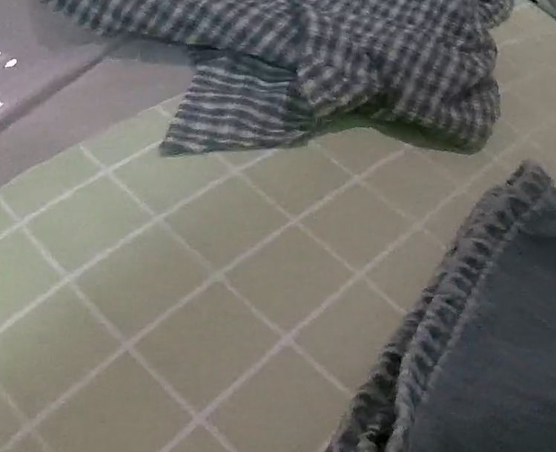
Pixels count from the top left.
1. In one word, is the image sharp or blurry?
Blurry
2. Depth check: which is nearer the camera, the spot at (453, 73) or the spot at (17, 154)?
the spot at (17, 154)
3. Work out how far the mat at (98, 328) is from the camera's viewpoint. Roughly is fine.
roughly 20 centimetres
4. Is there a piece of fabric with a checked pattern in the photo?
Yes, there is a piece of fabric with a checked pattern near the top.
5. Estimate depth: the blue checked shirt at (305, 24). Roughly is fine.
roughly 30 centimetres
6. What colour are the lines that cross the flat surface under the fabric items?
The lines are white.
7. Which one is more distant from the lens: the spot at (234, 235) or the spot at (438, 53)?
the spot at (438, 53)
